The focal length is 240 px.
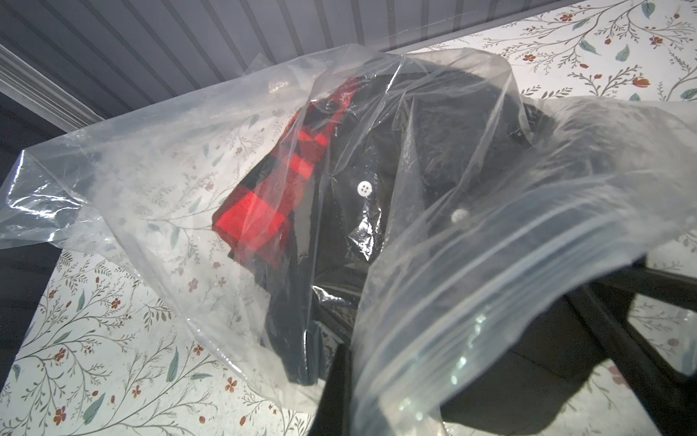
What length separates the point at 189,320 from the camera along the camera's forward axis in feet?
1.03

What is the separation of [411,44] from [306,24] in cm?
18.4

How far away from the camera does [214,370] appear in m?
0.28

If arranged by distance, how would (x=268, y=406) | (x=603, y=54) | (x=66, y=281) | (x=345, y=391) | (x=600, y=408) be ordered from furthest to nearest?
(x=66, y=281), (x=603, y=54), (x=268, y=406), (x=600, y=408), (x=345, y=391)

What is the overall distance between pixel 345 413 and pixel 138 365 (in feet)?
1.25

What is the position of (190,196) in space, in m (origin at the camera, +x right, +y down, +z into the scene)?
(-0.276, -0.033, 0.427)

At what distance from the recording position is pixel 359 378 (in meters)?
0.07

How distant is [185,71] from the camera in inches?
17.97

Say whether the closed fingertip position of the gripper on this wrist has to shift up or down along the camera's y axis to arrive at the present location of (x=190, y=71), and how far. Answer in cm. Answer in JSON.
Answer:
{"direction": "up", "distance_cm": 30.5}

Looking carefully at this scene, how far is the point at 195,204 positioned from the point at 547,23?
633 mm

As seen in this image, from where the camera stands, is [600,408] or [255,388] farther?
[255,388]

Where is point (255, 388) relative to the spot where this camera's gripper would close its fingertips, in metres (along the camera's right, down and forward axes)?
(-0.101, 0.124, 0.170)

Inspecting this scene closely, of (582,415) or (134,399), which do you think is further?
(134,399)

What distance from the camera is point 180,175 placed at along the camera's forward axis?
1.444 feet

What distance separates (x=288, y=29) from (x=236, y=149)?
20.8 centimetres

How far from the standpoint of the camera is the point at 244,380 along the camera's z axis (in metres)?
0.27

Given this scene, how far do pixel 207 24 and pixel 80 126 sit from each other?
368mm

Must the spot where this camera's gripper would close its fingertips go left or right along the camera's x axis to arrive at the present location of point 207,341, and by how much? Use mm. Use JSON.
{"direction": "left", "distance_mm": 172}

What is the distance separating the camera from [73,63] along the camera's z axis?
1.409 ft

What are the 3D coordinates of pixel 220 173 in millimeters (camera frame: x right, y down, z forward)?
(-227, -71, 434)

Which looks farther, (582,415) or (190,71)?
(190,71)

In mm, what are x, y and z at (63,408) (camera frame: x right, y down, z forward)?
(-358, 225, 306)

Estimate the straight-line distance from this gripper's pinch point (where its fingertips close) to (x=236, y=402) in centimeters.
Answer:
25.0

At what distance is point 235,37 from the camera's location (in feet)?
1.36

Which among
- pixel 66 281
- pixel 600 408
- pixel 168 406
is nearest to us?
pixel 600 408

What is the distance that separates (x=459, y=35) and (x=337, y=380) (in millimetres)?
521

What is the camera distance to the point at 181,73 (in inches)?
18.10
